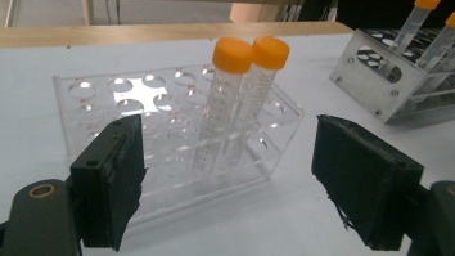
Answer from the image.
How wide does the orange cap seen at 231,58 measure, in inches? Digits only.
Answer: 0.7
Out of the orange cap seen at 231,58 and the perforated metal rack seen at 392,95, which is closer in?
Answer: orange cap
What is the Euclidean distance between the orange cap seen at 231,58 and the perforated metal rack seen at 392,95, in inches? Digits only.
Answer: 10.8
